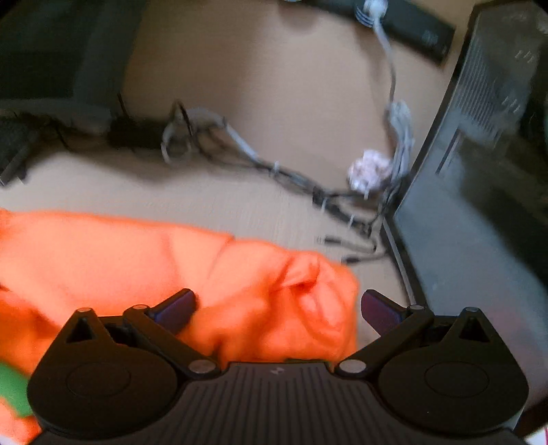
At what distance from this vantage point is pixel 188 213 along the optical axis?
27.9cm

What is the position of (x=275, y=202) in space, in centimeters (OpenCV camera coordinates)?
(-1.9, -3.1, 35.1)

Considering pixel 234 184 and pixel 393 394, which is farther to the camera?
pixel 234 184

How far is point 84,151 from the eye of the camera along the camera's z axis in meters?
0.32

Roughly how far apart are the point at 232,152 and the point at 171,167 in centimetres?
12.2

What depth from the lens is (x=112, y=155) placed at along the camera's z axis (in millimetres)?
331

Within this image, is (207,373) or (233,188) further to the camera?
(233,188)

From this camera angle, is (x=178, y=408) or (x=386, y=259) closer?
(x=178, y=408)

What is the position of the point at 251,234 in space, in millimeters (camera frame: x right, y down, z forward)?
(-41, 11, 282)

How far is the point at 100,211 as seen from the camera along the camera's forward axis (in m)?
0.23

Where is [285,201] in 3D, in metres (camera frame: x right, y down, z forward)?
(-0.005, -0.033, 0.360)

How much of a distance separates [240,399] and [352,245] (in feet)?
0.95

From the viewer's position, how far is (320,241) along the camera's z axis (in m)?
0.31

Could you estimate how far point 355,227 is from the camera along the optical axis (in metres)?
0.36

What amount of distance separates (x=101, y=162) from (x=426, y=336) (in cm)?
43.0

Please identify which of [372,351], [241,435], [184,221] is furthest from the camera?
[184,221]

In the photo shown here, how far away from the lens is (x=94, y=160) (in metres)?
0.31

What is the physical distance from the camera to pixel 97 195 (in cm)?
25.1

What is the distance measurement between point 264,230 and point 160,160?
21.4 cm

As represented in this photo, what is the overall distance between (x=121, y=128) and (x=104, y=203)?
8.39 inches

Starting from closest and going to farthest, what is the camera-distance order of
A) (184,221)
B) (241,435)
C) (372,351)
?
1. (241,435)
2. (372,351)
3. (184,221)

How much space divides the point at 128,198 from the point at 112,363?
0.902 ft

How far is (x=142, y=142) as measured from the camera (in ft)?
1.25
